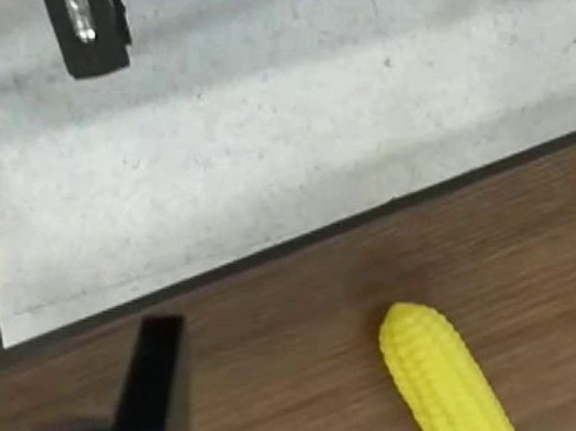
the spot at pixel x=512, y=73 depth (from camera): 1203mm
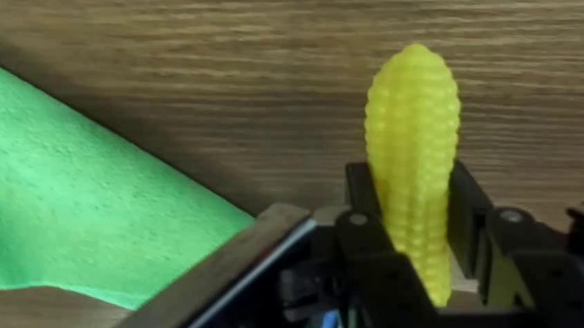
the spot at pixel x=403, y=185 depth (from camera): 154mm
